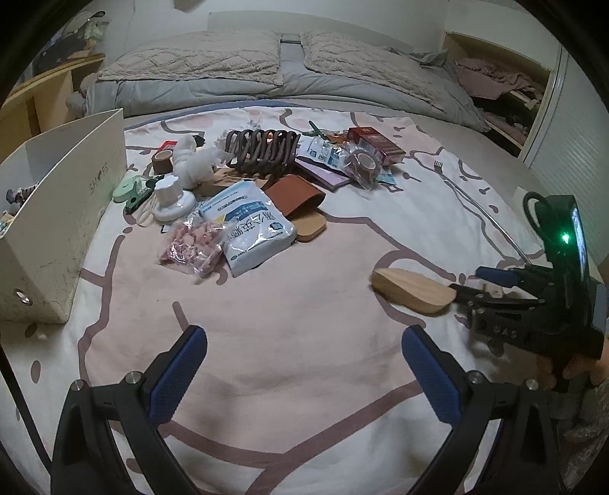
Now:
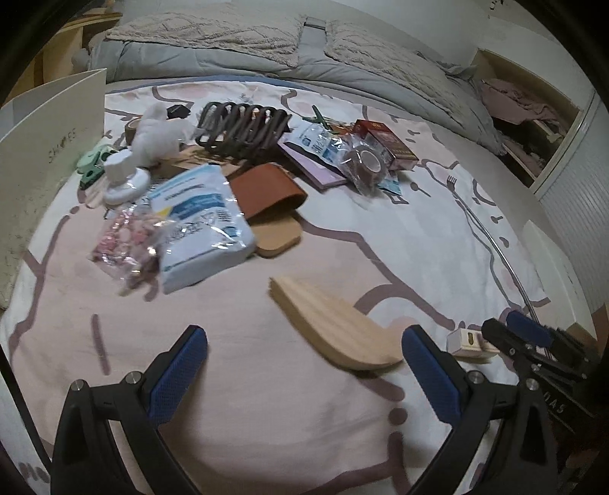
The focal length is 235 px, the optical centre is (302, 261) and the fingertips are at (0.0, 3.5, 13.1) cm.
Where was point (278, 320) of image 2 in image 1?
[324, 281]
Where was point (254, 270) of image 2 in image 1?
[298, 251]
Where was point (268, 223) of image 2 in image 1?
[300, 218]
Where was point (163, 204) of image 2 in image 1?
[217, 213]
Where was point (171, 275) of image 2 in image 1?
[238, 262]
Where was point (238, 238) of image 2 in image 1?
[283, 229]
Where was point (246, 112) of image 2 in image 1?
[262, 137]
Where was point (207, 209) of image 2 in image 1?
[255, 213]
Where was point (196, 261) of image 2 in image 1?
[254, 249]
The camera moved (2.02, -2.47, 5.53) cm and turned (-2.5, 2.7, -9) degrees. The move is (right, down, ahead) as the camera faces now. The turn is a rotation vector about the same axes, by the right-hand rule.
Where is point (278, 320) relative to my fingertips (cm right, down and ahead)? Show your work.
Match in image 1: (324, 281)
Lens distortion: small
With the camera's turn undone = (324, 281) rotated by (2.5, -2.7, 9) degrees = (310, 273)
Parallax in y = 273 - 320 = -47 px
Pixels from centre = 273 - 261 = 12 px
Depth = (focal length * move down - pixels from centre * move ahead) / parallax = (235 * (-2.47) - 12 * 5.53) / (-47) = (-580.45 - 66.36) / (-47) = -646.81 / (-47) = 13.8 cm
Right of the camera ≈ -1.4 cm
Down from the camera ≈ 3.6 cm
From the fingertips = (right, down, depth) - fingertips = (-1.4, 3.6, 13.8) - (0.0, 3.5, 13.1) = (-1.4, 0.1, 0.7) cm
Between the fingers? maybe
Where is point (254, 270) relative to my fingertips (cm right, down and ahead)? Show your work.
Match in image 1: (298, 251)
Lens distortion: small
With the camera's turn undone = (298, 251) rotated by (2.5, -2.7, 9) degrees = (289, 239)
Parallax in x = 289 - 254 = 35 px
Pixels from centre = 289 - 302 = -13 px
Depth = (focal length * move right - pixels from centre * move ahead) / parallax = (235 * 2.02 - (-13) * 5.53) / 35 = (474.7 - (-71.89)) / 35 = 546.59 / 35 = 15.6 cm
Right of the camera = (x - centre x) * depth / focal length = (254 - 302) * 15.6 / 235 = -3.2 cm
Down from the camera = (y - centre y) * depth / focal length = (270 - 261) * 15.6 / 235 = 0.6 cm
From the fingertips = (right, down, depth) - fingertips = (-3.2, 0.6, 15.6) - (0.0, 3.5, 13.1) = (-3.2, -2.9, 2.5) cm
Between the fingers? no
